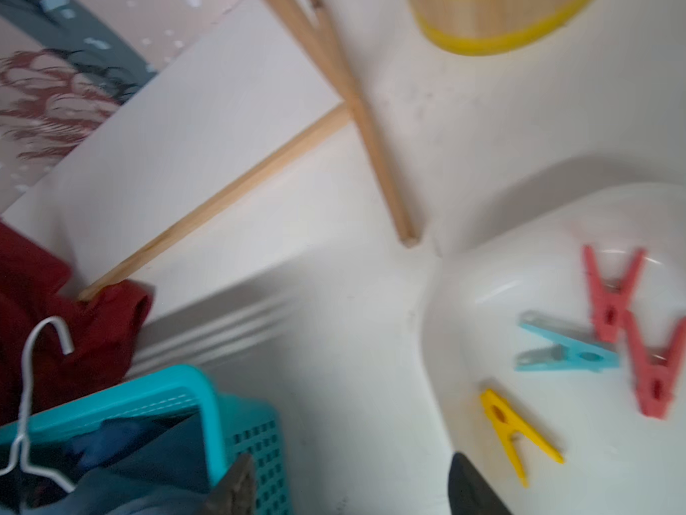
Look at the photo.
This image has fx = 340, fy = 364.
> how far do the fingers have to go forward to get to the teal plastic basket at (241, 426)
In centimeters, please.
Looks like 10.4 centimeters.
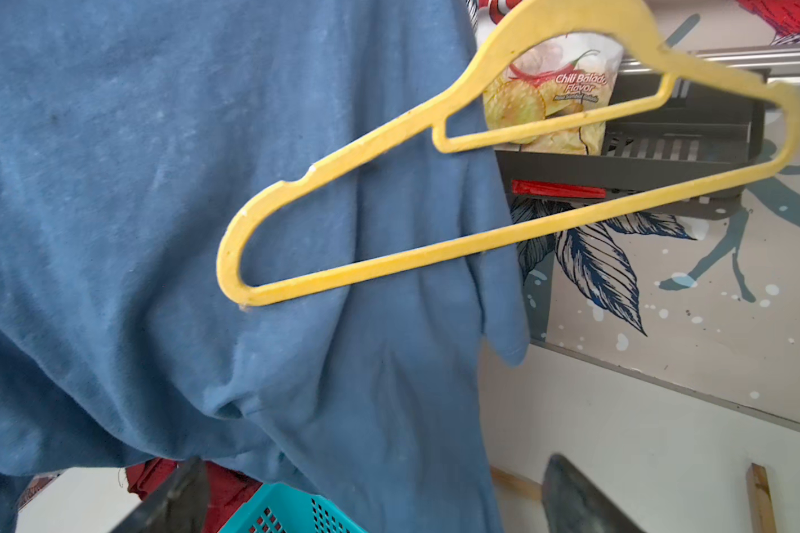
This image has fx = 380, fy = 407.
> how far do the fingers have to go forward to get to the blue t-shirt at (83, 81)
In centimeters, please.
Looks like 12.0 centimeters.
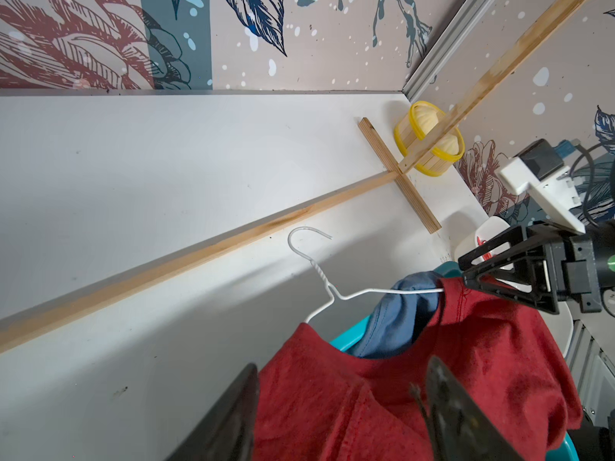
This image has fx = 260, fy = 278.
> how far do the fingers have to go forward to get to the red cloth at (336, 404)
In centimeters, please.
Looks like 4.3 centimeters.
